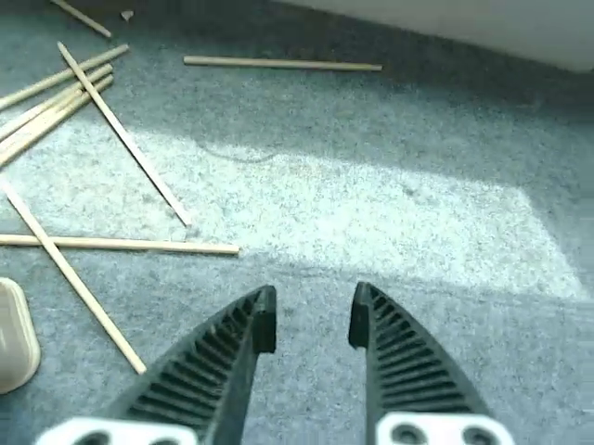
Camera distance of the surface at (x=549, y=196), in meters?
About 0.396 m
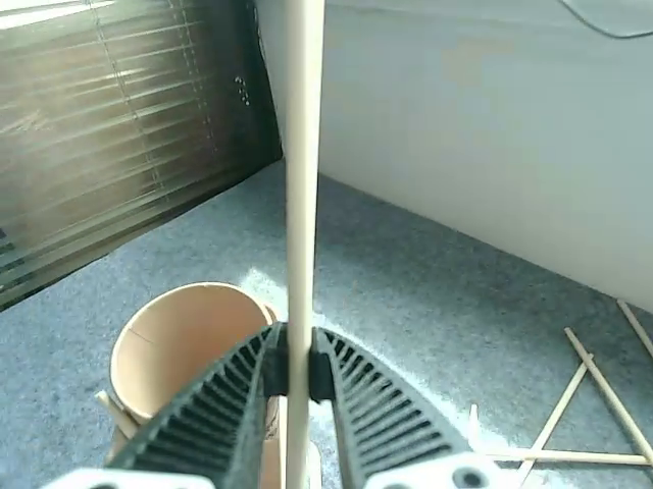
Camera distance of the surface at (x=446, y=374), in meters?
About 0.388 m
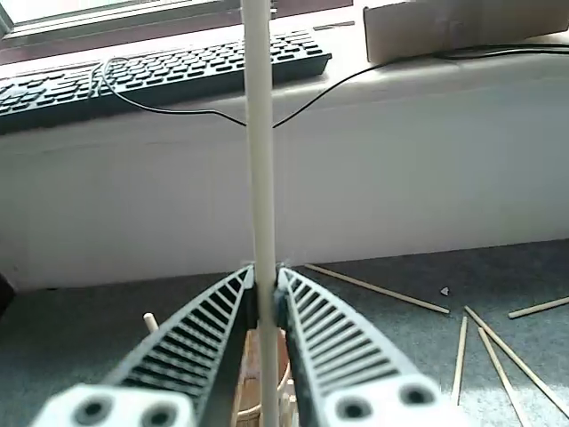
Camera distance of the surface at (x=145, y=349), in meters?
About 0.092 m
